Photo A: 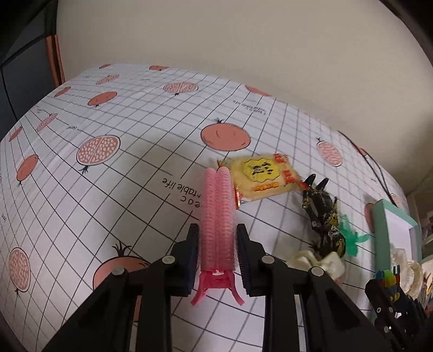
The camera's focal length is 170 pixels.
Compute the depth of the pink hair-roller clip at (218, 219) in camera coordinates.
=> 4.5 inches
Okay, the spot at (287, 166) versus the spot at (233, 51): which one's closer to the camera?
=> The spot at (287, 166)
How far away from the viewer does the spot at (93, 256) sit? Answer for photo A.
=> 4.3 inches
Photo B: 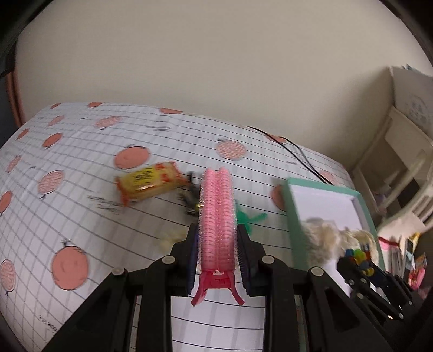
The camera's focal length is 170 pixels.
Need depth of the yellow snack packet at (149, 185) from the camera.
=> 8.1 inches
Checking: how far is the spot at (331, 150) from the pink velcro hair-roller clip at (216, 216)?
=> 19.8 inches
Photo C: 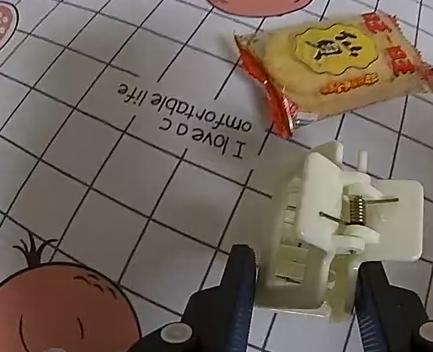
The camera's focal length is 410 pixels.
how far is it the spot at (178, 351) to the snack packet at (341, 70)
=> 5.1 inches
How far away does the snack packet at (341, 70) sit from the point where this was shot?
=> 6.3 inches
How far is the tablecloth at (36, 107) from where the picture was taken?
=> 6.9 inches
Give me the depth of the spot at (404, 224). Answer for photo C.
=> 4.0 inches
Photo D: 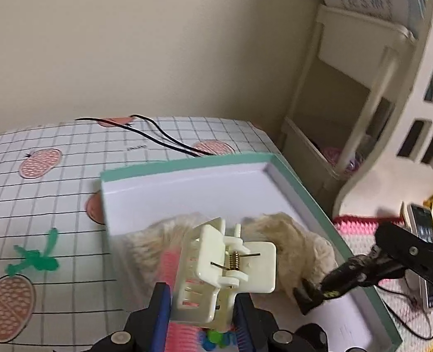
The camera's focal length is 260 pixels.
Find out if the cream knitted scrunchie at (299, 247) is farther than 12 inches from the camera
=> No
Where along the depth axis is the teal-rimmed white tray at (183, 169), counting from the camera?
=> 11.6 inches
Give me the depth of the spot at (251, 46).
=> 17.1 inches
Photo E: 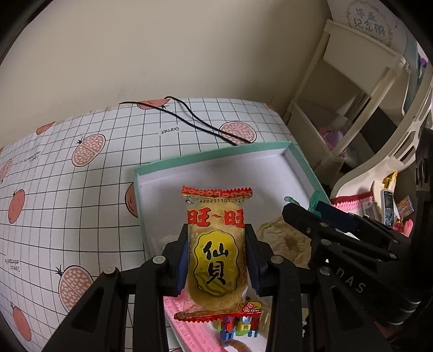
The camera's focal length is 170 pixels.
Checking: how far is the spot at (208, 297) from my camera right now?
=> 3.2 inches
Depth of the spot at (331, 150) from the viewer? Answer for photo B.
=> 17.0 inches
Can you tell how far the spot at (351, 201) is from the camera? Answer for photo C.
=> 4.1 inches
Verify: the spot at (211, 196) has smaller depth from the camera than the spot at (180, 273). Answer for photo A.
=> No
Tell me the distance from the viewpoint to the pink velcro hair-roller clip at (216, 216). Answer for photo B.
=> 4.7 inches
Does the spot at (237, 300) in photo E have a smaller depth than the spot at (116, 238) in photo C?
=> Yes
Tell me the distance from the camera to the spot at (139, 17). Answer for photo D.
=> 13.8 inches
